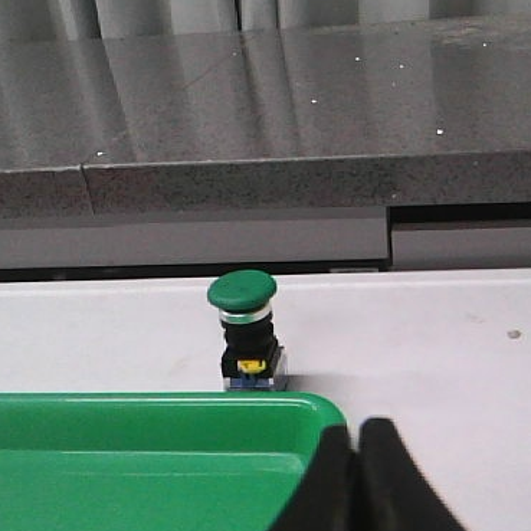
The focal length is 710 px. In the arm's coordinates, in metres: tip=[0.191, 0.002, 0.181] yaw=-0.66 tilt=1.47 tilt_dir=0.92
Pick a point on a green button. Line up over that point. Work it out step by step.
Green button: at (242, 291)
Going straight down, the gripper lands: below the picture
Gap right in the picture ≈ -0.071 m
Gap up in the picture ≈ 0.251 m
Picture right, in the arm's axes = (cos(yaw), sin(yaw)) = (cos(-0.66), sin(-0.66)) = (0.790, -0.613)
Picture up, in the arm's axes = (-sin(yaw), cos(yaw)) = (0.613, 0.790)
Move = gap right × picture right + gap up × picture up = -0.071 × (0.790, -0.613) + 0.251 × (0.613, 0.790) = (0.098, 0.242) m
Target = tip + move = (0.191, 0.002) + (0.098, 0.242) = (0.289, 0.244) m
Length of the move = √(0.098² + 0.242²) = 0.261 m
Lined up before moving (within 0.02 m)? 0.261 ≥ 0.02, so no
